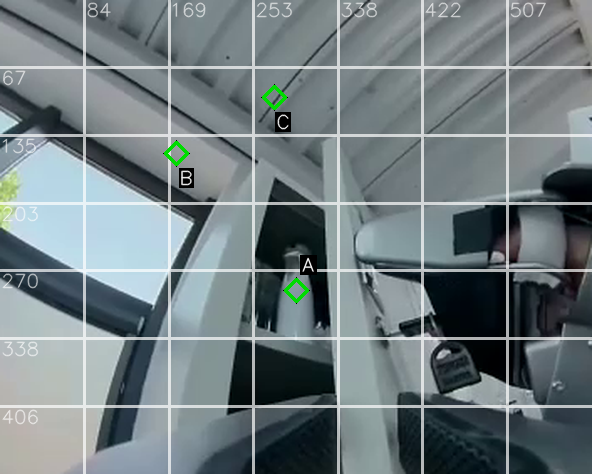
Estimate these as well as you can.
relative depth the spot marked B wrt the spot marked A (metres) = 0.79
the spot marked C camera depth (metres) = 1.27
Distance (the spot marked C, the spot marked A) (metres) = 1.20
